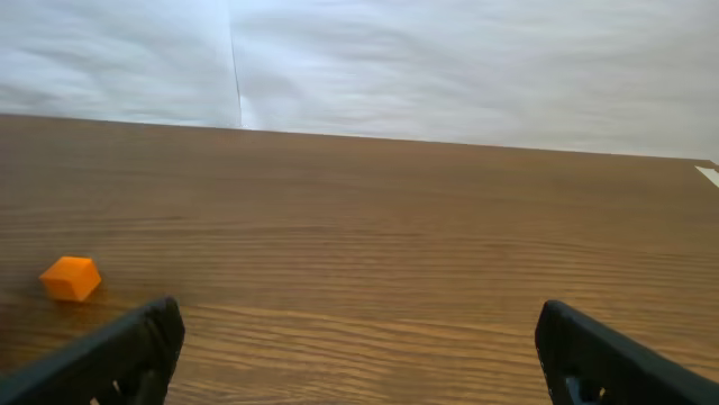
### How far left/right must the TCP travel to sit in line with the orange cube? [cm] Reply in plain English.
The sideways correction needed to align the end effector with the orange cube is 24.3 centimetres to the left.

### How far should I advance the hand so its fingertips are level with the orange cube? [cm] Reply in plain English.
The along-axis distance from the fingertips to the orange cube works out to 16.3 centimetres.

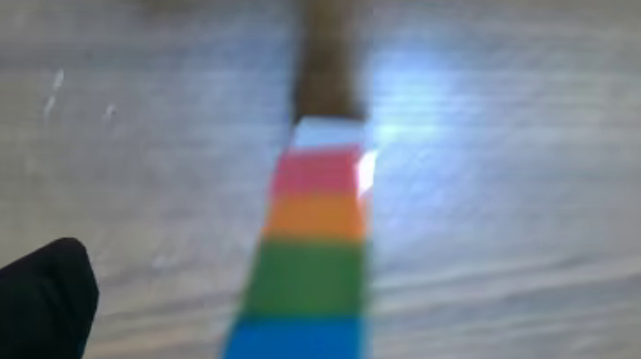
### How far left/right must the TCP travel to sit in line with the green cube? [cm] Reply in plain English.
The sideways correction needed to align the end effector with the green cube is 1.4 centimetres to the left.

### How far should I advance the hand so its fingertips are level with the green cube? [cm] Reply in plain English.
The along-axis distance from the fingertips to the green cube works out to 1.6 centimetres.

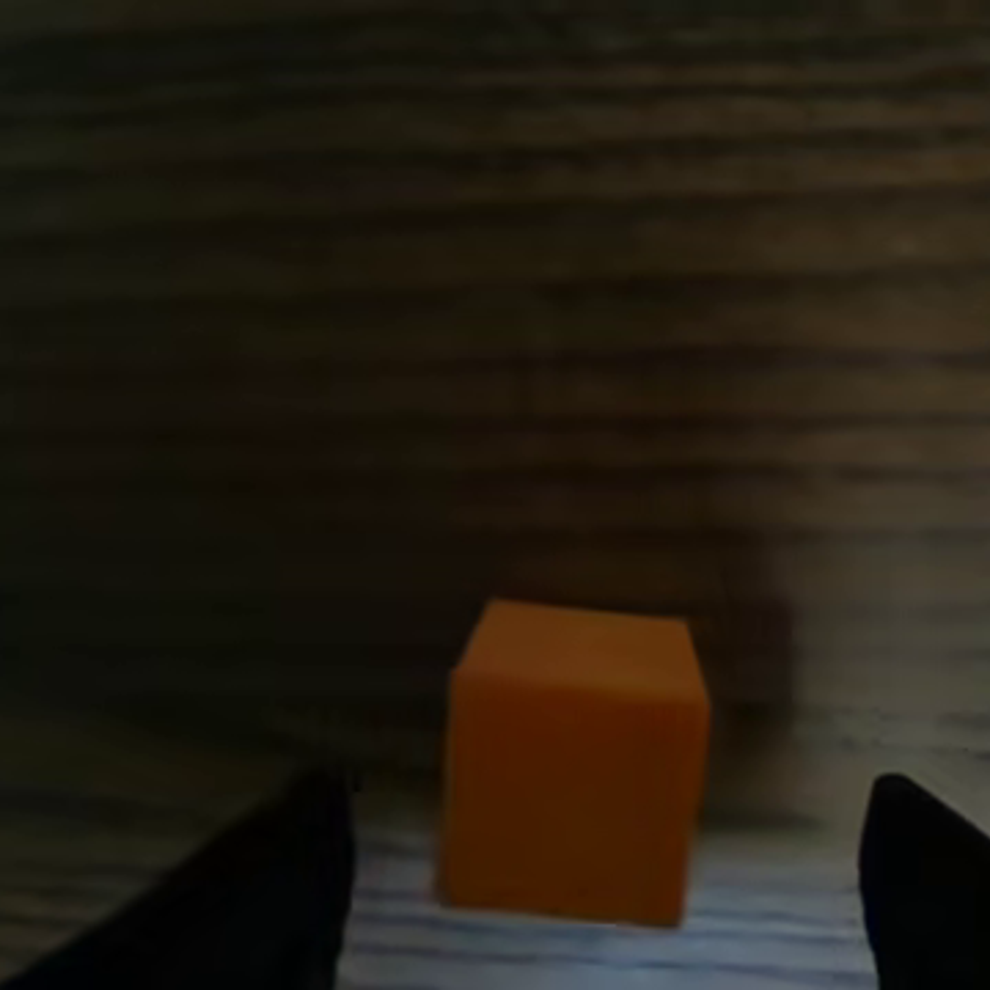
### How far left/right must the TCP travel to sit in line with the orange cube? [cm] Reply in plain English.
The sideways correction needed to align the end effector with the orange cube is 0.2 centimetres to the left.

